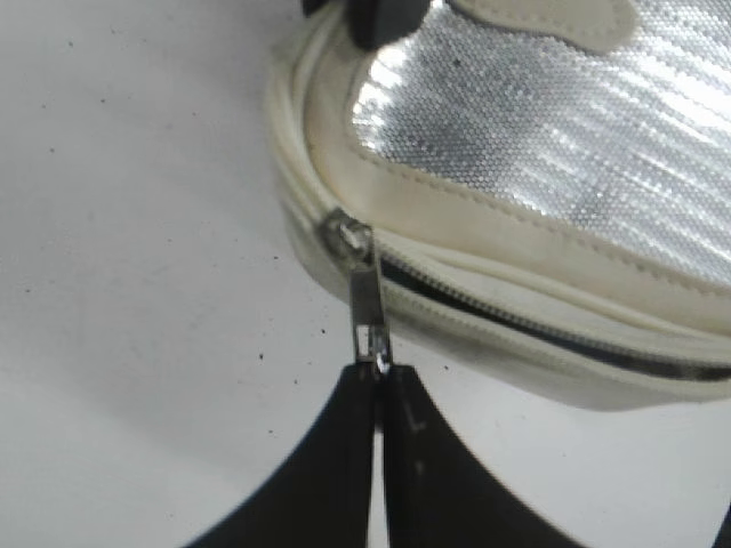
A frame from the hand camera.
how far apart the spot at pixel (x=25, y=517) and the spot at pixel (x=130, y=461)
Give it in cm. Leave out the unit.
4.7

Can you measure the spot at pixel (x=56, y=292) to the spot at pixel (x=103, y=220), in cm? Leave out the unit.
3.6

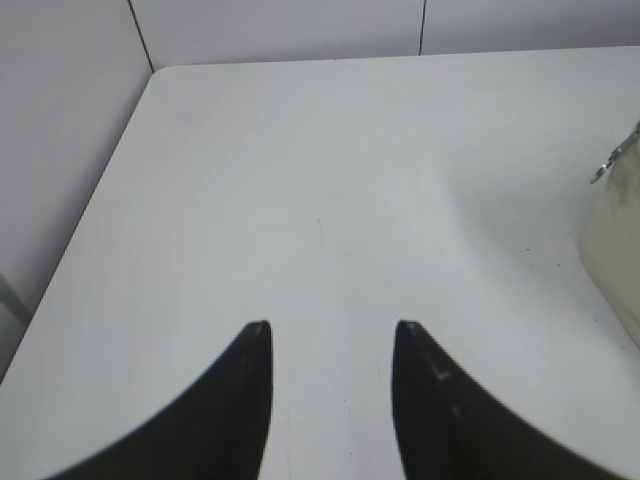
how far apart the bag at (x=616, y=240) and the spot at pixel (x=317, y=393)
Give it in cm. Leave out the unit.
24.6

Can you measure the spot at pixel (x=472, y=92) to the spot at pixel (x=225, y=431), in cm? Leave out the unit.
62.2

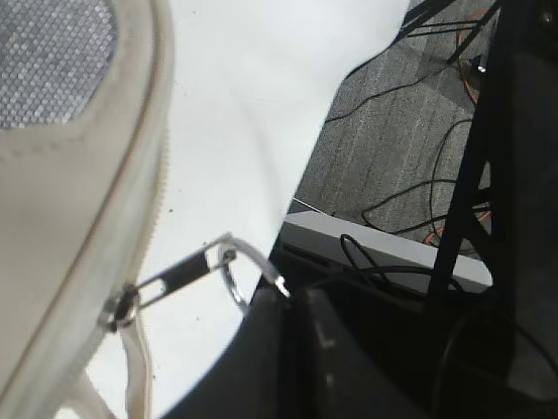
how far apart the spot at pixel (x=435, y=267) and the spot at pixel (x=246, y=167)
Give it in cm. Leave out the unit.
24.9

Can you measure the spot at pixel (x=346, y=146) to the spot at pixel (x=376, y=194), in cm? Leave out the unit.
12.8

